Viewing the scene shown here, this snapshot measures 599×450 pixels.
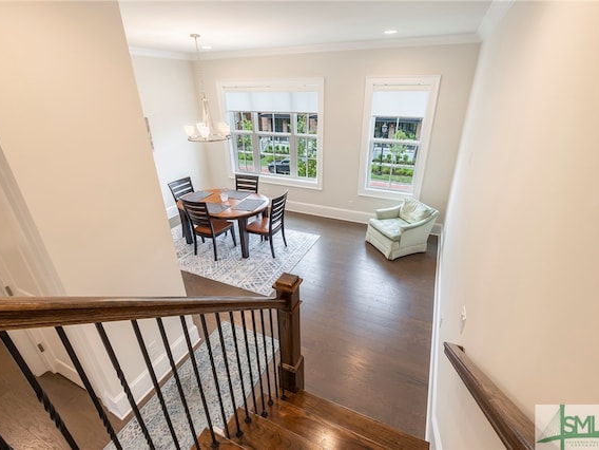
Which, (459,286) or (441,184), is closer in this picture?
(459,286)

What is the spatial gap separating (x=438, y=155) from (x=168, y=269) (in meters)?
4.18

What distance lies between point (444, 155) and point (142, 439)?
4927mm

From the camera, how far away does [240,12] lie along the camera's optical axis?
107 inches

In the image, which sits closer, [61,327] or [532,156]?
[61,327]

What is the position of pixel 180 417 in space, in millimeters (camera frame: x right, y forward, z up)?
(-915, 2233, -1491)

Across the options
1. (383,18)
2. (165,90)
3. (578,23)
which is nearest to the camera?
(578,23)

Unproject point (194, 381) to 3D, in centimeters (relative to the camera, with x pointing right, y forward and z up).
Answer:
(-91, 251, -137)

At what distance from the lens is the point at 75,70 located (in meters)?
1.60

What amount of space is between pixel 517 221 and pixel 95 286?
232 cm

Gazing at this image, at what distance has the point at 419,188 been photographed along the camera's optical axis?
4840 mm

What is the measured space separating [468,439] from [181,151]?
6.13 m

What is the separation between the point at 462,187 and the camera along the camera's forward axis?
9.51 ft

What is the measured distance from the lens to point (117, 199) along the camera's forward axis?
192cm

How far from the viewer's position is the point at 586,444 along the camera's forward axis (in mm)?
578

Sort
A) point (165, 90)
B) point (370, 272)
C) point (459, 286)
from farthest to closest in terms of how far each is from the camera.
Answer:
1. point (165, 90)
2. point (370, 272)
3. point (459, 286)

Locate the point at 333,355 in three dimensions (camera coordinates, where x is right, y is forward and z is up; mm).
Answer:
(339, 2783, -1275)

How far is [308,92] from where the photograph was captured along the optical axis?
5.00m

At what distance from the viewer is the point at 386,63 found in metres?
4.27

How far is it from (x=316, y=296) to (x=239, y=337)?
42.4 inches

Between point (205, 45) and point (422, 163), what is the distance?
3.97 meters

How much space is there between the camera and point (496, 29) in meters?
2.50

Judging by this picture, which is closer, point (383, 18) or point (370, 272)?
point (383, 18)
